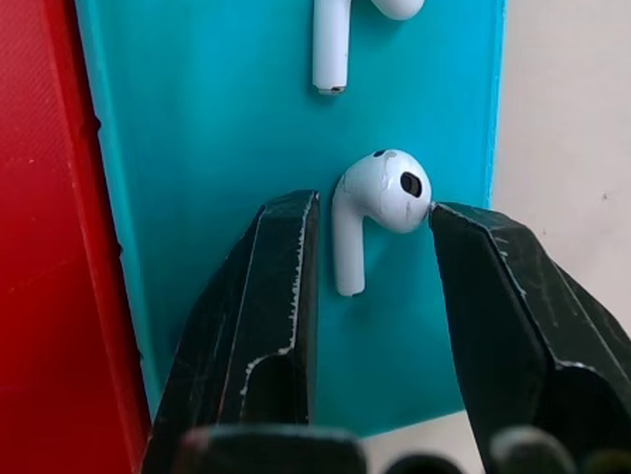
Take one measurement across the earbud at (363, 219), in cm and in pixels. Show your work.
True size: about 2.3 cm
Opposite edges: (333, 255), (415, 160)
Size in the image = sqrt((415 - 333)^2 + (255 - 160)^2) = 125 px
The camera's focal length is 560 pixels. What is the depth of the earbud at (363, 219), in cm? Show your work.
Depth = focal length * true size / size in the image = 560 * 2.3 / 125 = 10.3 cm
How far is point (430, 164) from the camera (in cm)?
11.2
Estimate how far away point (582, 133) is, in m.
0.128
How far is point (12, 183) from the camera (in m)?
0.087
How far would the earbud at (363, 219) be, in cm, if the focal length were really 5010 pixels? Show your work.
Depth = focal length * true size / size in the image = 5010 * 2.3 / 125 = 92.2 cm
